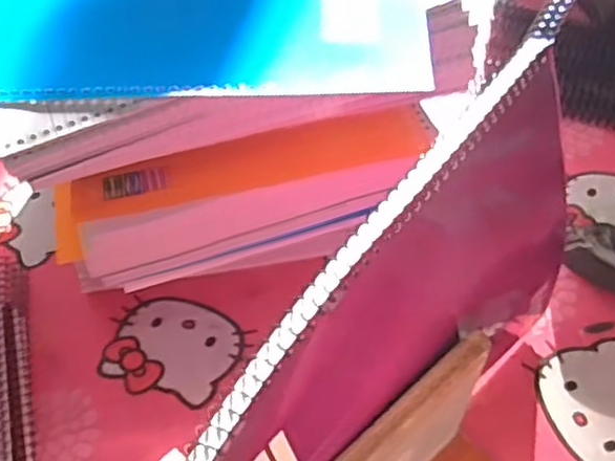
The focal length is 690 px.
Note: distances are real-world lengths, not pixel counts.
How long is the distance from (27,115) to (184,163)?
90mm

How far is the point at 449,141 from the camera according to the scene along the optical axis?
27.1 cm

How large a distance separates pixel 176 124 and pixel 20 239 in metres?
0.23

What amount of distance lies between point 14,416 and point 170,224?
148mm

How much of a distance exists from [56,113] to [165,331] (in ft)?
0.58

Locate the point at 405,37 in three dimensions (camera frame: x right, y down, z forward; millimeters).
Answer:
(48, -96, 344)

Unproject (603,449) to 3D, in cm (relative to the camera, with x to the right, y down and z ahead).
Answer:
(16.8, 12.5, 40.5)

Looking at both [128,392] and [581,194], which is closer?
[128,392]

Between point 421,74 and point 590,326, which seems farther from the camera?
point 590,326

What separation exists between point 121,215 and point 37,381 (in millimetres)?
145

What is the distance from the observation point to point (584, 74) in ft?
1.87

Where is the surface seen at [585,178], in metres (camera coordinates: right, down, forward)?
(0.201, -0.038, 0.513)

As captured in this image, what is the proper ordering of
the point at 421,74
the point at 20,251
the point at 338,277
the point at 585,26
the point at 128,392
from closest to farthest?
the point at 338,277, the point at 421,74, the point at 128,392, the point at 20,251, the point at 585,26

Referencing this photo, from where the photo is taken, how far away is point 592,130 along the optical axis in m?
0.54

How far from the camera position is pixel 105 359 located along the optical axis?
0.44 meters

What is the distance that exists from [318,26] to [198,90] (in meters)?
0.08

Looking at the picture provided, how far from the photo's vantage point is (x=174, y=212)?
389 mm

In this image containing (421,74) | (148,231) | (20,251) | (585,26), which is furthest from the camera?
(585,26)

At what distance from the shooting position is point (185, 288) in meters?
0.47

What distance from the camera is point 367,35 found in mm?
348

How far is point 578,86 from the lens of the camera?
1.858ft

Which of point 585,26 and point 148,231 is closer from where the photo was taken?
point 148,231

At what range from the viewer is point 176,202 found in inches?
15.23
